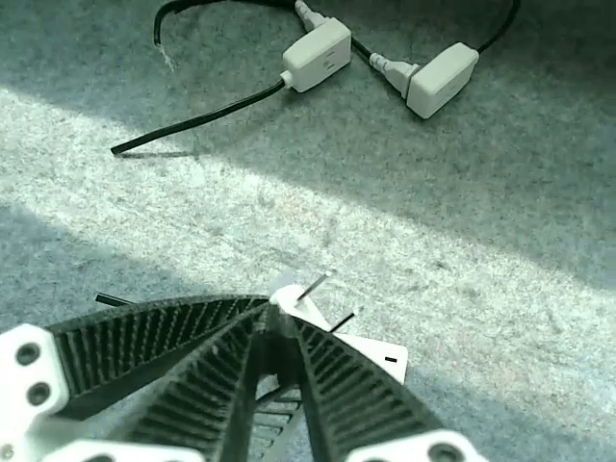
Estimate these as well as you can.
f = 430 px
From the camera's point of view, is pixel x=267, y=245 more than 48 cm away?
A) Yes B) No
B
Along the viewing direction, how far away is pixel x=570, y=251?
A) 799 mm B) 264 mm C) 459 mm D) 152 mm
B
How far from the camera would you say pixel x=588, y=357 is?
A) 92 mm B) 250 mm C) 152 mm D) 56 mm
B
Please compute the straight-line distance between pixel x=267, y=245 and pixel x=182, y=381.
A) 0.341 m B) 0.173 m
B
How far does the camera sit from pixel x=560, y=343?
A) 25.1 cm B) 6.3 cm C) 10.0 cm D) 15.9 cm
A
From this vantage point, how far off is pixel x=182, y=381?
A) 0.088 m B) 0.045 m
A
